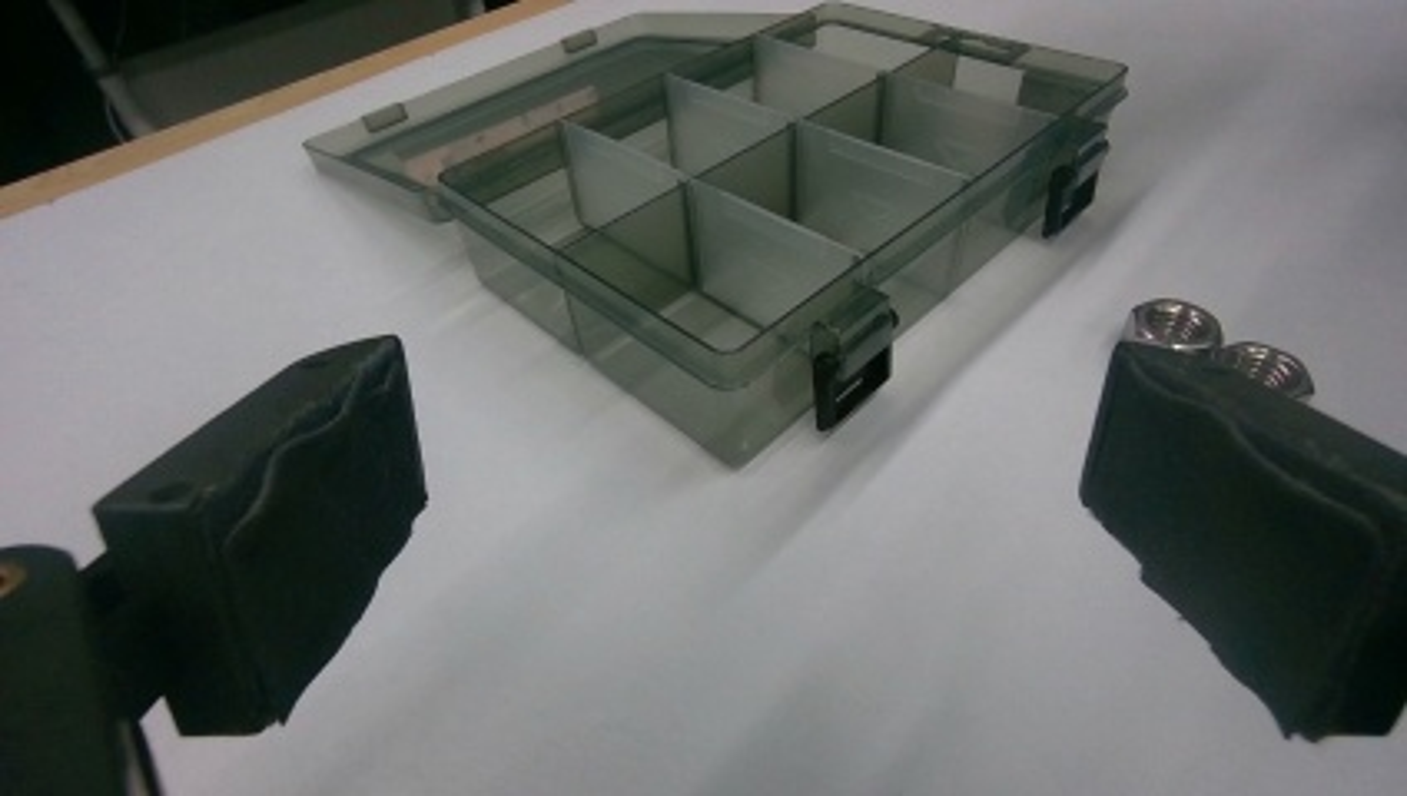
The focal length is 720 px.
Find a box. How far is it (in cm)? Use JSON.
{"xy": [731, 353], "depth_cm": 15.4}
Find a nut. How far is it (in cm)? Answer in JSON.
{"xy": [1179, 323], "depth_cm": 20.2}
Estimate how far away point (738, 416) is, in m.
0.17
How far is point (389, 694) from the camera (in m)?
0.15
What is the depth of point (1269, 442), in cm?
6.5
